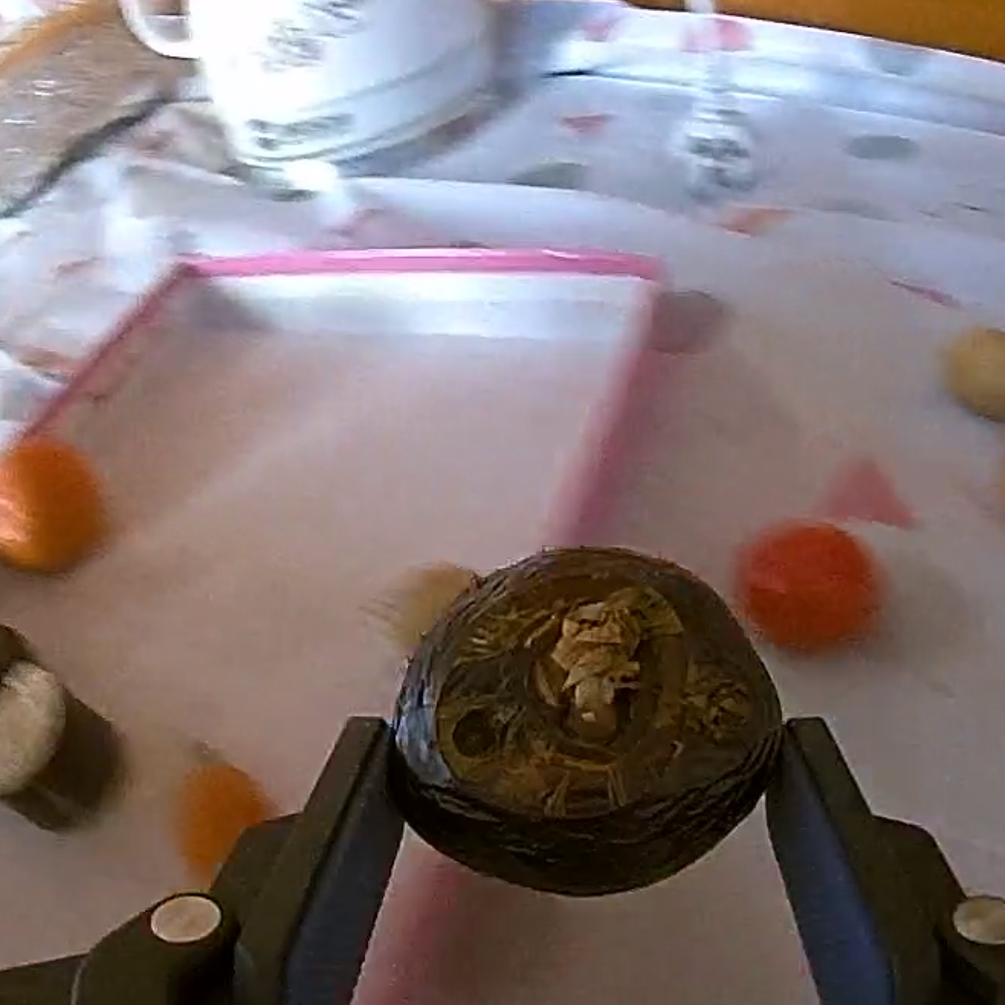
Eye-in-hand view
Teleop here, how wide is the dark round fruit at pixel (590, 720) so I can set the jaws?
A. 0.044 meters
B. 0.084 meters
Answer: A
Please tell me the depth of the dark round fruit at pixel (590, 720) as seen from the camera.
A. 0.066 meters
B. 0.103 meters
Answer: B
